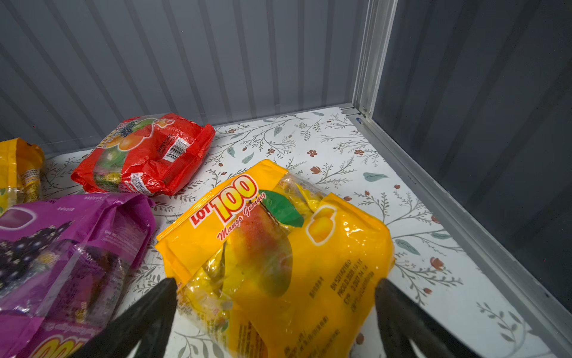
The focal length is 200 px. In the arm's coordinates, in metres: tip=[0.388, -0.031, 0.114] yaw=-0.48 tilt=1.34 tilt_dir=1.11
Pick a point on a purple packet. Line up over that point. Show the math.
Purple packet: pixel (74, 241)
Going straight down, the gripper lands at: (278, 317)
Offset right in the image ≈ -0.174 m
Offset up in the image ≈ 0.058 m
Image right, in the arm's axes = (cos(yaw), sin(yaw)) = (cos(-0.48), sin(-0.48)) = (0.887, -0.462)
Image up, in the arm's axes = (-sin(yaw), cos(yaw)) = (0.462, 0.887)
Move = offset right × image right + offset up × image up = -0.174 × (0.887, -0.462) + 0.058 × (0.462, 0.887) = (-0.128, 0.132) m
Target = tip + move = (0.388, -0.031) + (-0.128, 0.132) = (0.260, 0.101) m
Distance to move = √((-0.128)² + 0.132²) = 0.184 m
Lined up before moving (within 0.02 m)? 0.184 ≥ 0.02, so no
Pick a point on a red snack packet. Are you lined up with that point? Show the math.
Red snack packet: pixel (147, 158)
Going straight down, the gripper lands at: (278, 317)
Offset right in the image ≈ -0.173 m
Offset up in the image ≈ 0.183 m
Image right, in the arm's axes = (cos(yaw), sin(yaw)) = (cos(-0.48), sin(-0.48)) = (0.887, -0.462)
Image up, in the arm's axes = (-sin(yaw), cos(yaw)) = (0.462, 0.887)
Move = offset right × image right + offset up × image up = -0.173 × (0.887, -0.462) + 0.183 × (0.462, 0.887) = (-0.069, 0.242) m
Target = tip + move = (0.388, -0.031) + (-0.069, 0.242) = (0.319, 0.211) m
Distance to move = √((-0.069)² + 0.242²) = 0.252 m
Lined up (within 0.02 m)? 0.252 ≥ 0.02, so no
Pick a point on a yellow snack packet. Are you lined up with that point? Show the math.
Yellow snack packet: pixel (277, 257)
Going straight down, the gripper lands at: (278, 317)
Offset right in the image ≈ 0.000 m
Offset up in the image ≈ 0.032 m
Image right, in the arm's axes = (cos(yaw), sin(yaw)) = (cos(-0.48), sin(-0.48)) = (0.887, -0.462)
Image up, in the arm's axes = (-sin(yaw), cos(yaw)) = (0.462, 0.887)
Move = offset right × image right + offset up × image up = 0.000 × (0.887, -0.462) + 0.032 × (0.462, 0.887) = (0.015, 0.028) m
Target = tip + move = (0.388, -0.031) + (0.015, 0.028) = (0.403, -0.003) m
Distance to move = √(0.015² + 0.028²) = 0.032 m
Lined up (within 0.02 m)? 0.032 ≥ 0.02, so no
